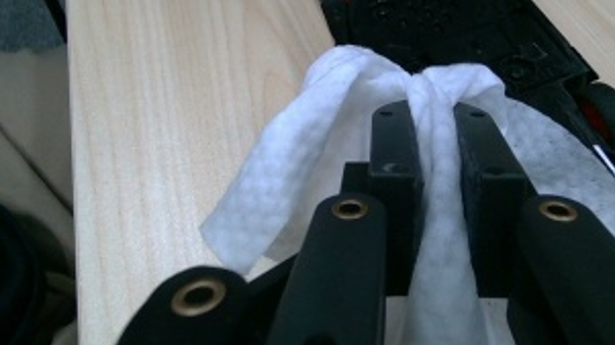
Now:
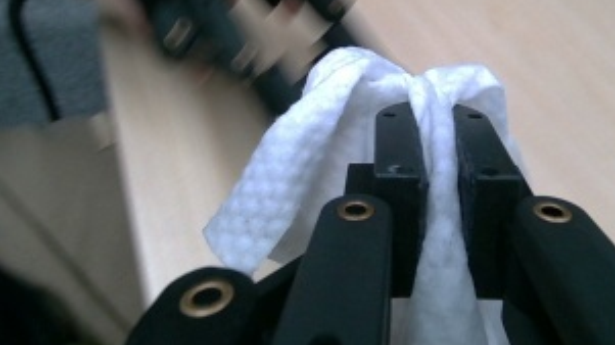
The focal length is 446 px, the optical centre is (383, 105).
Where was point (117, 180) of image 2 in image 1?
hidden
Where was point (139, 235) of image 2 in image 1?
[75, 150]
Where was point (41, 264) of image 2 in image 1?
[24, 189]
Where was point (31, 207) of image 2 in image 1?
[16, 129]
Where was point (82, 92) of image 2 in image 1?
hidden
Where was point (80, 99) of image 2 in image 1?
hidden
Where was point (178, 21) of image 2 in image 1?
moved
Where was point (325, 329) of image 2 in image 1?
on the gripper
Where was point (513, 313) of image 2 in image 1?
on the gripper
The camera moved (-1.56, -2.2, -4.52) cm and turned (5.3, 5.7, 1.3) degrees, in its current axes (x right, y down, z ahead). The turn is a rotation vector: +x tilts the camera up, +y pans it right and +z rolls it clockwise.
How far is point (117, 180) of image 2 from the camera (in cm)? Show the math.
In image 1: hidden, so can't triangulate
Estimated depth ≈ 29.6 cm
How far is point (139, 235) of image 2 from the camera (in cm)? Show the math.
In image 1: (75, 150)
Lens distortion: small
With the camera's turn undone = (75, 150) rotated by (-5.3, -5.7, -1.3) degrees = (1, 206)
Shift in x = 1 - 139 = -138 px
Pixels from centre = 1 - 383 = -382 px
Depth = (focal length × move right - pixels from centre × move ahead) / shift = (446 × (-1.56) - (-382) × (-4.52)) / (-138) = (-695.76 - 1726.64) / (-138) = -2422.4 / (-138) = 17.6 cm
